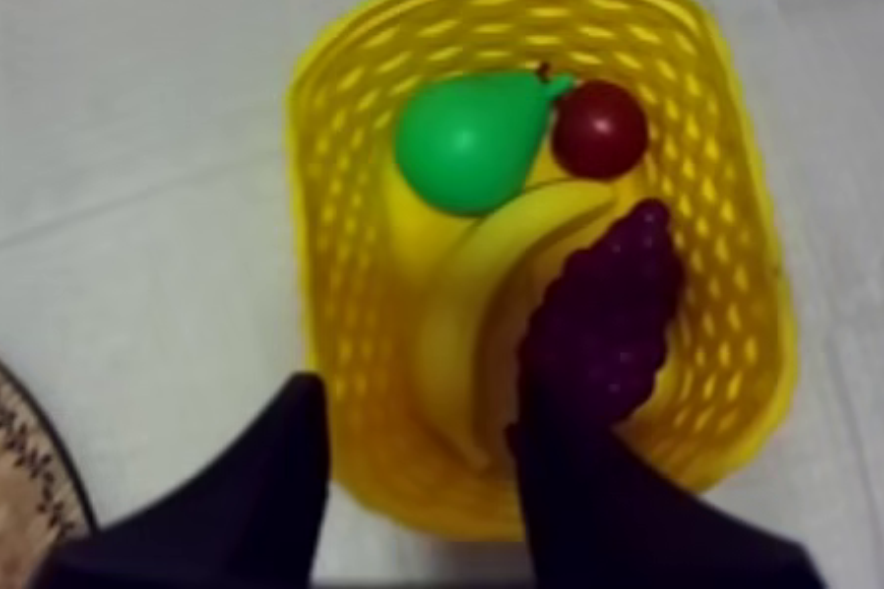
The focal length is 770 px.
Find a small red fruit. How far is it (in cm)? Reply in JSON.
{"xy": [597, 129], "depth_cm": 34.6}
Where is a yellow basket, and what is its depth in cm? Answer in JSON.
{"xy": [341, 243], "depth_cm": 31.0}
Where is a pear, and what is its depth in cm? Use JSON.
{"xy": [465, 140], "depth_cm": 33.2}
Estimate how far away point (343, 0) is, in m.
0.41
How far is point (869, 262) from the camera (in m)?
0.36
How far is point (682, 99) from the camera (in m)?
0.33
